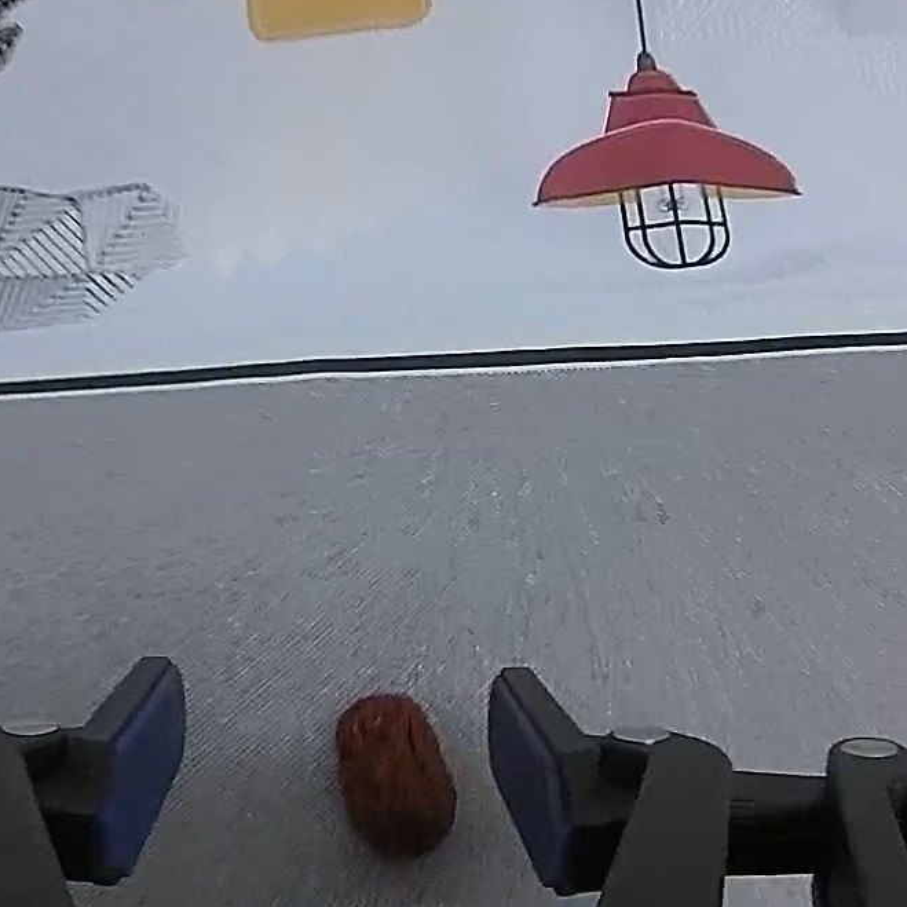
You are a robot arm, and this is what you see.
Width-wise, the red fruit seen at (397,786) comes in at 2.1 centimeters.
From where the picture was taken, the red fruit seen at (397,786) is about 19.0 centimeters away.
